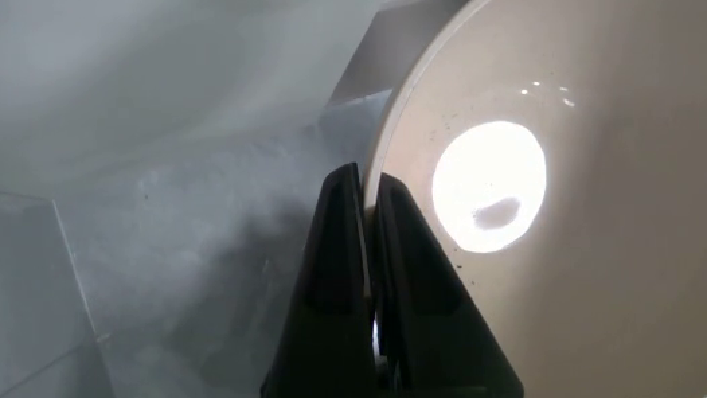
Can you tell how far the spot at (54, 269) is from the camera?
634 millimetres
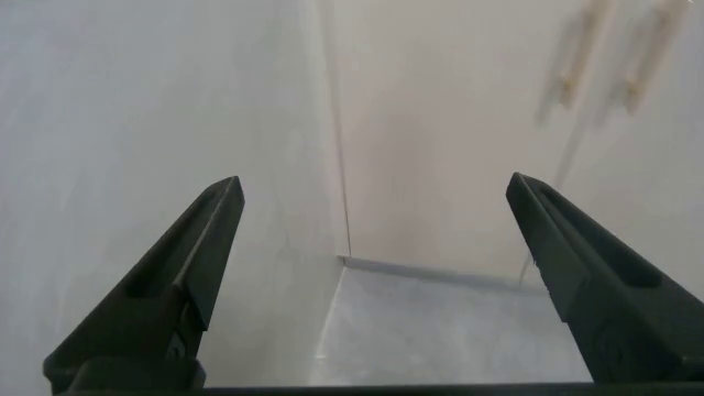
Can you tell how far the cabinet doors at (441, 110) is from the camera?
598 millimetres
